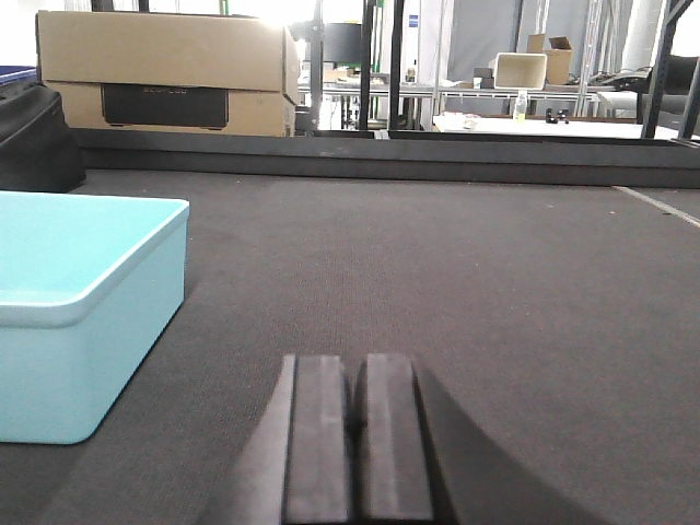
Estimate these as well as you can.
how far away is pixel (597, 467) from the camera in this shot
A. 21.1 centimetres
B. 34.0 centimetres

B

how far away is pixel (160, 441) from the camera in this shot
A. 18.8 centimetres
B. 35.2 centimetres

B

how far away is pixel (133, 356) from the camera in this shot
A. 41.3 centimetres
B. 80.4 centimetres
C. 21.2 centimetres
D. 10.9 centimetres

A

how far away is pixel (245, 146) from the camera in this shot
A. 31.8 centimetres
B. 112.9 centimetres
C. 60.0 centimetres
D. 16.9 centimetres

B

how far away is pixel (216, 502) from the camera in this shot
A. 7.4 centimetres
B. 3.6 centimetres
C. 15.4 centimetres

A

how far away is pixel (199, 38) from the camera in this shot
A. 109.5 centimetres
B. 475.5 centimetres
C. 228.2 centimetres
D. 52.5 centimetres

A

